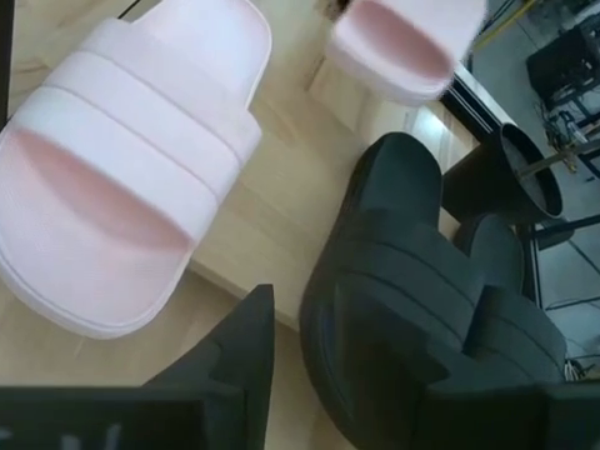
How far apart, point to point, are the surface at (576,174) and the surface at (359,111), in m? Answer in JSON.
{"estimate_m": 4.310}

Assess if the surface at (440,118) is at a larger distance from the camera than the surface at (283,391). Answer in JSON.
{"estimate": true}

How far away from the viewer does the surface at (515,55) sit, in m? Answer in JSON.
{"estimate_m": 4.310}

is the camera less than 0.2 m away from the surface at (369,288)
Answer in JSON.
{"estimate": false}

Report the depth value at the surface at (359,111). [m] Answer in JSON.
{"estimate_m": 0.456}

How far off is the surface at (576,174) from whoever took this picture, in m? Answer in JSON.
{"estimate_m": 3.947}

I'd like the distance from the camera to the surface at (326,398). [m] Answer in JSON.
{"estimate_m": 0.225}

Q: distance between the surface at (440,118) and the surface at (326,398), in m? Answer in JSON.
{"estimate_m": 0.497}

